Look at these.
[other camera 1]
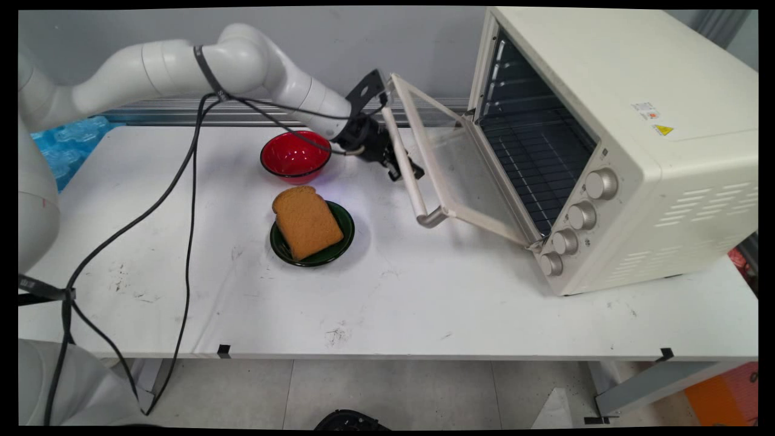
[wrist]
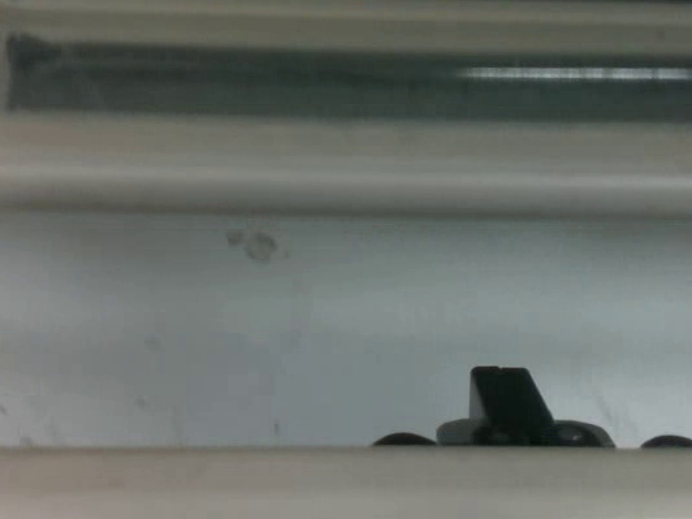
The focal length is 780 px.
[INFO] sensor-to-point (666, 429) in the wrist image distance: 277 mm
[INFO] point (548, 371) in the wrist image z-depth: 288 mm
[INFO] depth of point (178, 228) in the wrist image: 318 mm
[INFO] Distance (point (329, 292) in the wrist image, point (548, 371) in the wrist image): 87 mm
